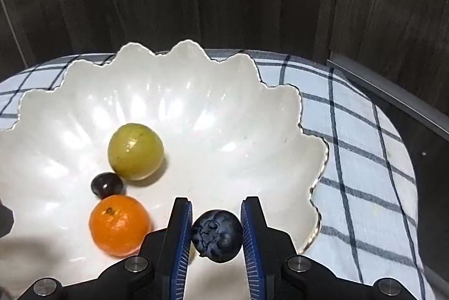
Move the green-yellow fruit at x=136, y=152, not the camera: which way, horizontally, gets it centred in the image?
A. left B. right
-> B
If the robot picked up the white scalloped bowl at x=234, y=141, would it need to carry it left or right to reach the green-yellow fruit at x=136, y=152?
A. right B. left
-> B
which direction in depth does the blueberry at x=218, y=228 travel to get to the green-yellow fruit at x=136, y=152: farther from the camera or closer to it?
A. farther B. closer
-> A
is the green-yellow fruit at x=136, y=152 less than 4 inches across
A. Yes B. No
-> A
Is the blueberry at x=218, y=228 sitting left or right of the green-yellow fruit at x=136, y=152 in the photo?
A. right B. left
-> A
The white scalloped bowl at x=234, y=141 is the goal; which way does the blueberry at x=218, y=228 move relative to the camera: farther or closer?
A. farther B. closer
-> A
